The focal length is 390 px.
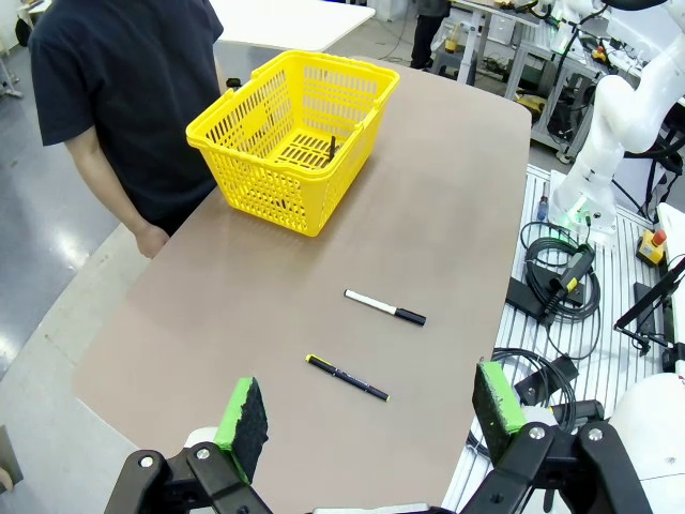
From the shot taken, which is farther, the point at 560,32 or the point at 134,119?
the point at 560,32

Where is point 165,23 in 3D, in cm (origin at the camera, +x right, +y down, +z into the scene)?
(-33.5, -45.2, 58.8)

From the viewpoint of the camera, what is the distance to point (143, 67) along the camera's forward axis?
23.69 inches

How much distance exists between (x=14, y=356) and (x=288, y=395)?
1770 mm

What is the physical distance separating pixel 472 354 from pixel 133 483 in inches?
22.30

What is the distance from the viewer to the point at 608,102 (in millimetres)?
688

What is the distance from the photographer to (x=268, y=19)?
135.7 centimetres

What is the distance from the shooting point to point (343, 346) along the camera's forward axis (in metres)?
0.574

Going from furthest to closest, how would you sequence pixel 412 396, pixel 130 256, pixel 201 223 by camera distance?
1. pixel 130 256
2. pixel 201 223
3. pixel 412 396

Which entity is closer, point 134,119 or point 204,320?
point 204,320

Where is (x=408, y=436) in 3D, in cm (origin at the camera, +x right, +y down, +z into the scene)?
(9.3, 24.5, 49.7)

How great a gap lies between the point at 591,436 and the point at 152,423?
560mm

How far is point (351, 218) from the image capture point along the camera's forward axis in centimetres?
71.9

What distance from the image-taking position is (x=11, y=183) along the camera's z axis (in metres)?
2.063

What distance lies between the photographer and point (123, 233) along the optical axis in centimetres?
181.4

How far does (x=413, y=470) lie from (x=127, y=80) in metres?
0.812

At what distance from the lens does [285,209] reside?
632 mm
